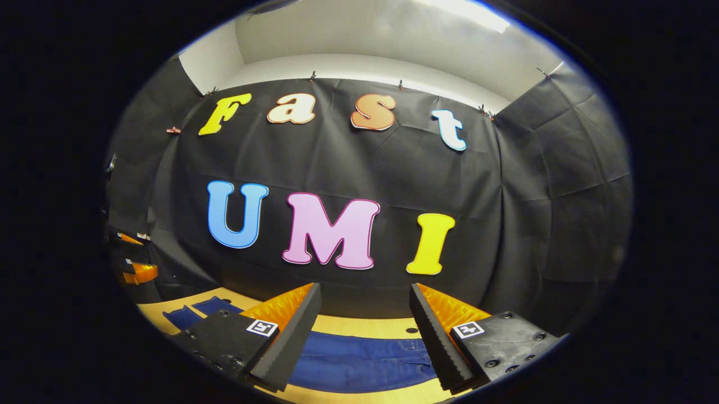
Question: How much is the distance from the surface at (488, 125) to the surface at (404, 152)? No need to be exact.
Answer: Approx. 630 millimetres

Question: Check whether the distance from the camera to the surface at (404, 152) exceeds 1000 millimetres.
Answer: Nope

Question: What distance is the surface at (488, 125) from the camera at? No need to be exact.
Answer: Approx. 752 millimetres

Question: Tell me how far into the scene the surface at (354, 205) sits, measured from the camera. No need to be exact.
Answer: Approx. 641 millimetres

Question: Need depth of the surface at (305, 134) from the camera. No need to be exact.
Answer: Approx. 636 millimetres

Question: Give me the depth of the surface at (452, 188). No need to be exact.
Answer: Approx. 689 millimetres

